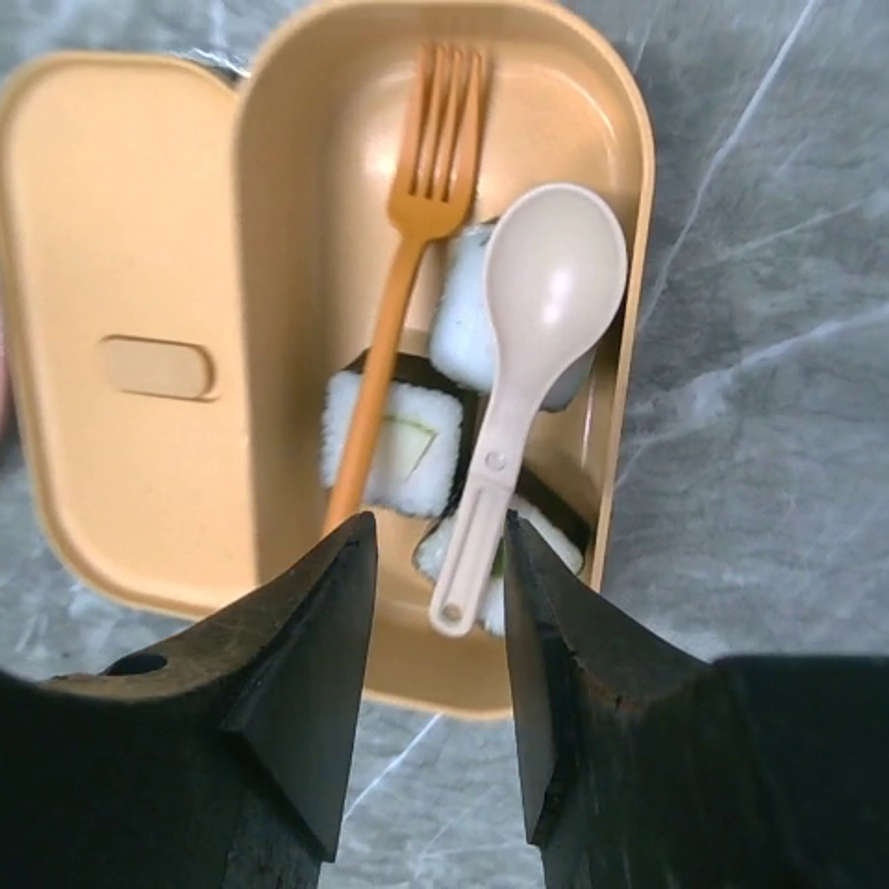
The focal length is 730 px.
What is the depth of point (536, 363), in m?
0.181
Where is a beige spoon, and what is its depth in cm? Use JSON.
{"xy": [556, 263], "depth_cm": 17.0}
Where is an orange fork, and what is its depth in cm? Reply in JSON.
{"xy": [434, 186], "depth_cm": 20.3}
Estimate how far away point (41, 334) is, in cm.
24.8
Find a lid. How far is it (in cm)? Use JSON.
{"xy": [104, 143], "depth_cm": 22.0}
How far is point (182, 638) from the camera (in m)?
0.084
